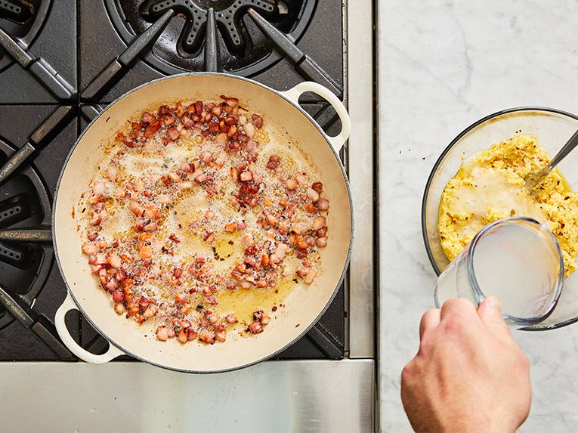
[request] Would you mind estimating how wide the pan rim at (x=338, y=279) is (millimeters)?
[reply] I'd say 310 millimeters.
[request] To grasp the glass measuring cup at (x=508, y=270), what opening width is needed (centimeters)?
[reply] I'd put it at 9.9 centimeters.
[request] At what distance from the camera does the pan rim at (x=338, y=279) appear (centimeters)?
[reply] I'd estimate 95.8 centimeters.
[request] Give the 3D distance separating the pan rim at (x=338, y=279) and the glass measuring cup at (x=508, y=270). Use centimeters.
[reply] Straight line: 18.5 centimeters.
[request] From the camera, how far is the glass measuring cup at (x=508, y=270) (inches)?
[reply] I'd say 33.9 inches.
